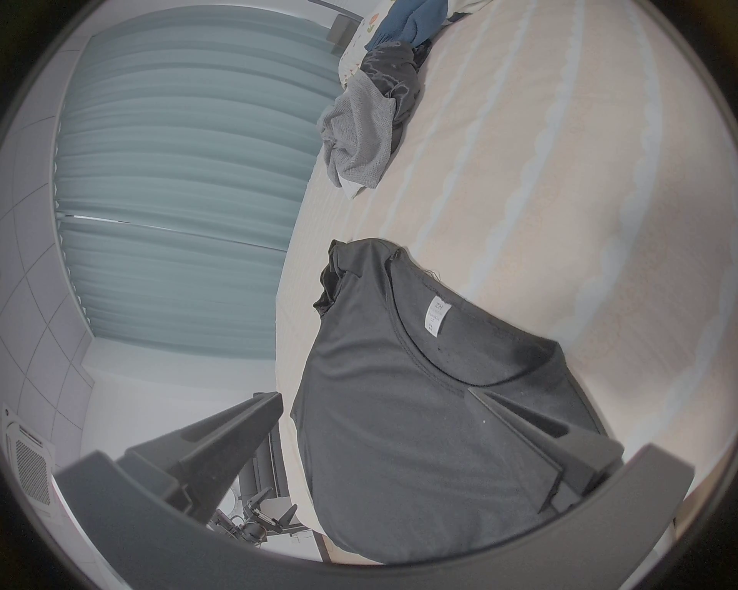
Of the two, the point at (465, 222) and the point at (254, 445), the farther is the point at (465, 222).
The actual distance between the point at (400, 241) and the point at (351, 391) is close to 0.221 metres.
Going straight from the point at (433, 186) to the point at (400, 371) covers 0.199 metres.
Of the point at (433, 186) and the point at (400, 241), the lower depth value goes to the point at (433, 186).
